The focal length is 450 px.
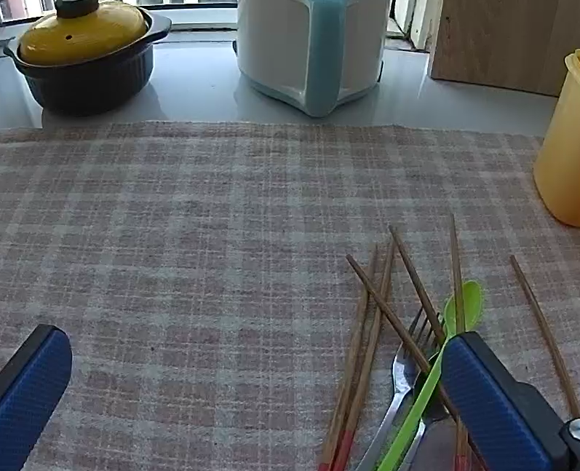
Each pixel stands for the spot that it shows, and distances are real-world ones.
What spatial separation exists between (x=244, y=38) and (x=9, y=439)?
1.505 ft

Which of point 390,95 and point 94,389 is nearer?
point 94,389

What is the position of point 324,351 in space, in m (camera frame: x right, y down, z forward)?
(0.024, 0.078, 0.293)

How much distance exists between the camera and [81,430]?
0.786 ft

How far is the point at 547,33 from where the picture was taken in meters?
0.495

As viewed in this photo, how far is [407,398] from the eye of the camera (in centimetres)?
27.3

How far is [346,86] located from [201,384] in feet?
1.081

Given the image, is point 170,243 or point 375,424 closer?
point 375,424

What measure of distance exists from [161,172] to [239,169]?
0.231 ft

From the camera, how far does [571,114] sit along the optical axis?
33.7cm

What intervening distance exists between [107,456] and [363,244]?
0.243 meters

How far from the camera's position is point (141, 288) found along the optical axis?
1.023ft

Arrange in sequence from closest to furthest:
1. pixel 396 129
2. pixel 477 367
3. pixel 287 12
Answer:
1. pixel 477 367
2. pixel 287 12
3. pixel 396 129

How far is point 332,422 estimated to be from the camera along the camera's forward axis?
0.846 feet

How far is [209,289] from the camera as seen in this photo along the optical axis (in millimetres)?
318

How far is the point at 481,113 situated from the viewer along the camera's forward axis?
0.502 meters

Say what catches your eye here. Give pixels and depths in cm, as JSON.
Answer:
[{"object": "checked cloth", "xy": [105, 256], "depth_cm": 32.6}]

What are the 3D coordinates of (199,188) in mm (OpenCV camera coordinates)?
(-78, -40, 381)
